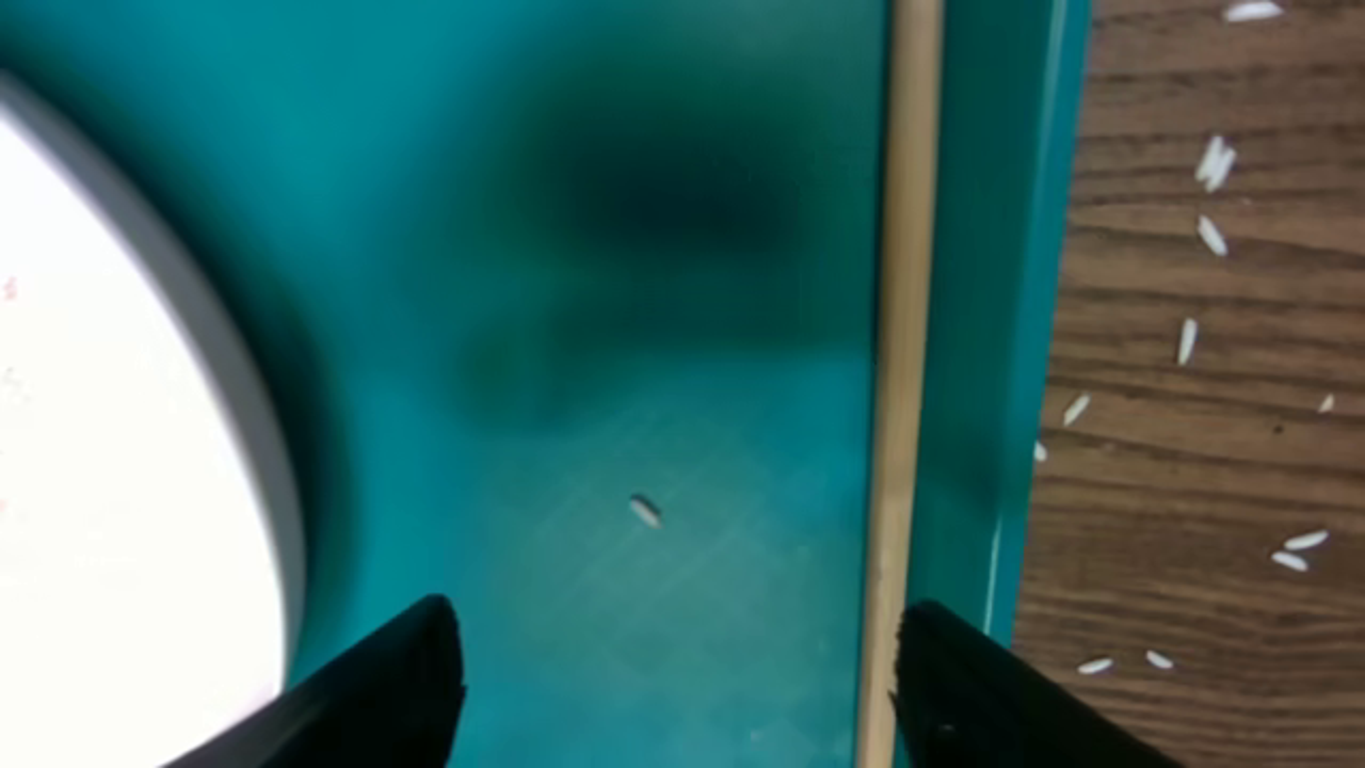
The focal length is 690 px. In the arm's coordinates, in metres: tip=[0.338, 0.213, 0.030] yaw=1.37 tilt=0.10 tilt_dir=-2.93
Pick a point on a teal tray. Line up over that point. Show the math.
Teal tray: at (519, 203)
Where the gripper would land: (683, 508)
Gap right in the image ≈ -0.026 m
Gap up in the image ≈ 0.055 m
Image right, in the arm's axes = (cos(yaw), sin(yaw)) = (cos(1.37), sin(1.37)) = (0.199, 0.980)
Image up, in the arm's axes = (-sin(yaw), cos(yaw)) = (-0.980, 0.199)
Move = gap right × image right + gap up × image up = -0.026 × (0.199, 0.980) + 0.055 × (-0.980, 0.199) = (-0.059, -0.015) m
Target = tip + move = (0.338, 0.213) + (-0.059, -0.015) = (0.279, 0.198) m
Length of the move = √((-0.059)² + (-0.015)²) = 0.061 m
Lined up before moving (within 0.02 m)? 0.061 ≥ 0.02, so no
